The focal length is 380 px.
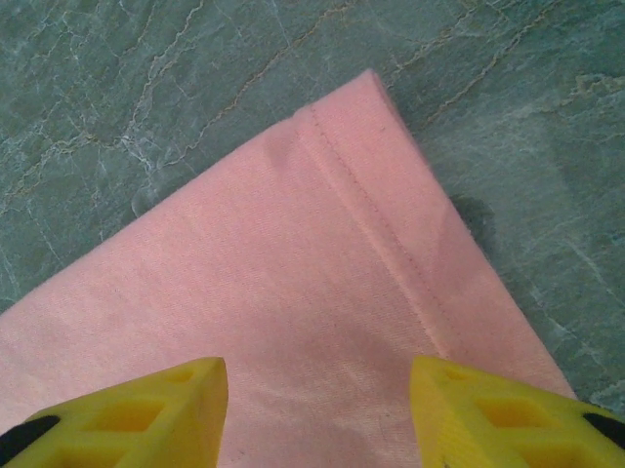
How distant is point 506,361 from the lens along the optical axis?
9.3 centimetres

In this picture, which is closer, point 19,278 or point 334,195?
point 334,195

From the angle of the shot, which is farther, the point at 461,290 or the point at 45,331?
the point at 45,331

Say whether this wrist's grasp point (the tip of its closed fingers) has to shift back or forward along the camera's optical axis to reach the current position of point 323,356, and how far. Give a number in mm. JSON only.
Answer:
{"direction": "forward", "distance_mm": 19}

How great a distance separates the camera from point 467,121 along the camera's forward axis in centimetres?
10.5

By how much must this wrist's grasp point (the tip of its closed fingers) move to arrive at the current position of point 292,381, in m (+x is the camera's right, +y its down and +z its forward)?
(-0.008, 0.011, 0.022)

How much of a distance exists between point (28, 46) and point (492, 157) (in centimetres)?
18.2

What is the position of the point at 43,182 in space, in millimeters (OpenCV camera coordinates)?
(-109, -19, 150)

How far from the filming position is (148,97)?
136 millimetres

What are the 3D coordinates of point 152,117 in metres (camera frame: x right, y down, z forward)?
(-0.059, -0.041, 0.136)

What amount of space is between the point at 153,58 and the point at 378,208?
10.0 centimetres

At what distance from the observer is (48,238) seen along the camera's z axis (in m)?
0.149

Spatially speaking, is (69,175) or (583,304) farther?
(69,175)

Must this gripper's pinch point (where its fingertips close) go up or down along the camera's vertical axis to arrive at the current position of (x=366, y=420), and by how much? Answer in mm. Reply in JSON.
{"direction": "down", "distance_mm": 19}

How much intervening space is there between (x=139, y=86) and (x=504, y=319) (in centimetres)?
14.1

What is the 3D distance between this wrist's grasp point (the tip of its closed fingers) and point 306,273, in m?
0.028

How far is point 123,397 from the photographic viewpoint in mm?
70

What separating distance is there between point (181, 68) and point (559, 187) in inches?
4.89

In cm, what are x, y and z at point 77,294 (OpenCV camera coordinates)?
(-8.0, 2.1, 12.7)

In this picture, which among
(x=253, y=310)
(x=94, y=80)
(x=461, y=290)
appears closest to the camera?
(x=461, y=290)

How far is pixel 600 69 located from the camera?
0.096 meters

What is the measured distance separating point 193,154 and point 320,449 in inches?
4.03

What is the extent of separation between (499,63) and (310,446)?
0.122 meters

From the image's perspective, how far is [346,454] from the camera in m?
0.109

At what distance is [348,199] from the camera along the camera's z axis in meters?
0.102

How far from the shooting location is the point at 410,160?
96 mm

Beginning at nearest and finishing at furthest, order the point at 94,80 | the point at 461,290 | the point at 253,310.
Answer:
the point at 461,290, the point at 253,310, the point at 94,80
